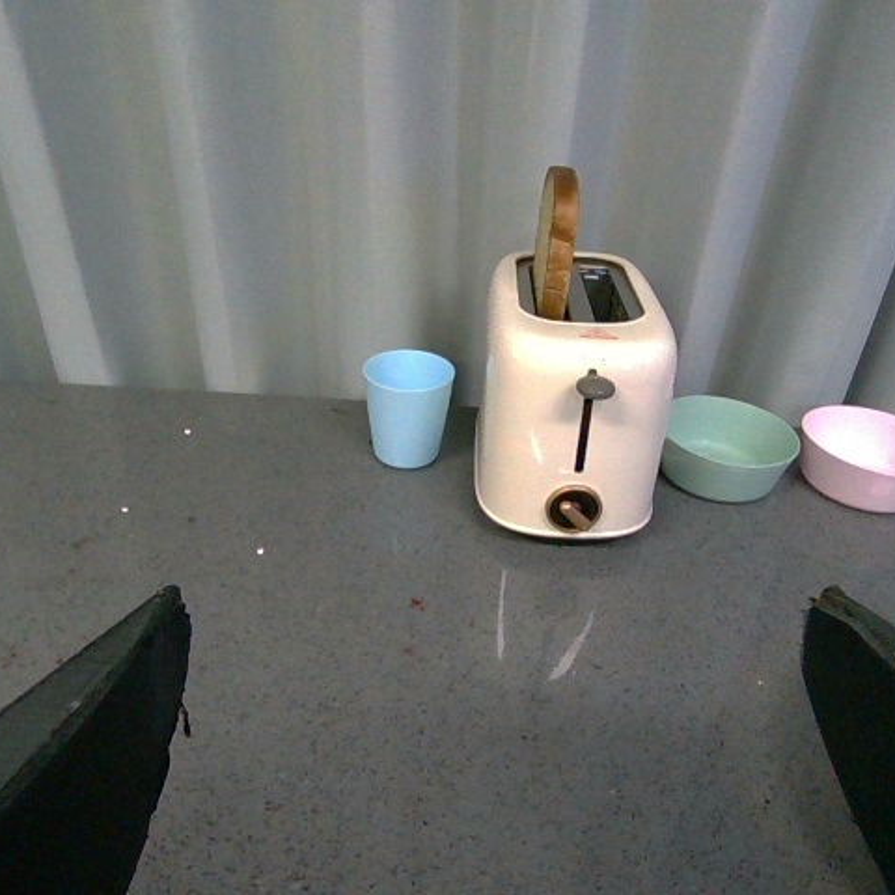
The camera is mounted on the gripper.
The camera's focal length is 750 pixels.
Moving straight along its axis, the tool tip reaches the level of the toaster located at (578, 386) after 34.4 centimeters.
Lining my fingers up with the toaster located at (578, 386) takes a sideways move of 8.6 centimeters to the right.
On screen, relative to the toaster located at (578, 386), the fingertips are lower.
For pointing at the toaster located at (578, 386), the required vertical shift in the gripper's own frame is down.
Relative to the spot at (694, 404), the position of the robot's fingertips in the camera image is lower.
